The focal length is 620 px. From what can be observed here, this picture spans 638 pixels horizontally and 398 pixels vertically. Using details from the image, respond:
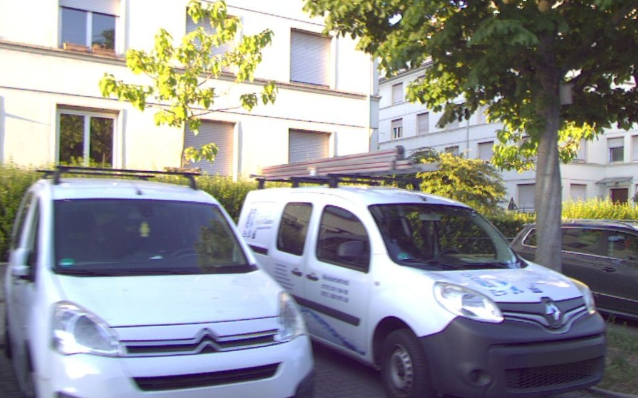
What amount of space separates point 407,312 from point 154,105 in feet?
44.9

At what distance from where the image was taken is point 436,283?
15.3 feet

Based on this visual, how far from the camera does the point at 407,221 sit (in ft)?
22.9

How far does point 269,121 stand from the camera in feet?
61.7

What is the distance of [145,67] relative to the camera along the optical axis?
44.3 feet

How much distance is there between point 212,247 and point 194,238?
1186 millimetres

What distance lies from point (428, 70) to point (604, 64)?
252 cm

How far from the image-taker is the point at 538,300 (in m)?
4.75

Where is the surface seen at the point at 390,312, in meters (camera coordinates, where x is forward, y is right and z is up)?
(4.83, 0.56, -0.86)

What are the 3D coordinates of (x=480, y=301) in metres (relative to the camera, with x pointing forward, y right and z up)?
(4.66, 1.21, -0.74)

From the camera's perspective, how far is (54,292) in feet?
11.9

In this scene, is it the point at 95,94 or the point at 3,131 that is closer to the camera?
the point at 3,131

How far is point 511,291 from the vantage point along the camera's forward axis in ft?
15.4

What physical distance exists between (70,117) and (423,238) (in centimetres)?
1557

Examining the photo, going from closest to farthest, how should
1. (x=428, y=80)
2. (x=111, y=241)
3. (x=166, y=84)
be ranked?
(x=111, y=241) → (x=428, y=80) → (x=166, y=84)

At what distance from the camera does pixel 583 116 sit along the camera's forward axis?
982 centimetres

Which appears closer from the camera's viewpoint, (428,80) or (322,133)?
(428,80)

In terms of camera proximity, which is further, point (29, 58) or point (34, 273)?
point (29, 58)

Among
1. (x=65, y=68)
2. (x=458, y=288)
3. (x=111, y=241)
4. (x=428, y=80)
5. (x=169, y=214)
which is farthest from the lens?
(x=65, y=68)

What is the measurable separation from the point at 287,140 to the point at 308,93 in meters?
1.58

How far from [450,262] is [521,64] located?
379 centimetres

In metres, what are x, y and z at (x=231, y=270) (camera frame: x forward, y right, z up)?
(4.36, -0.63, -0.49)

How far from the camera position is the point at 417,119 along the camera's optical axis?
51.3 meters
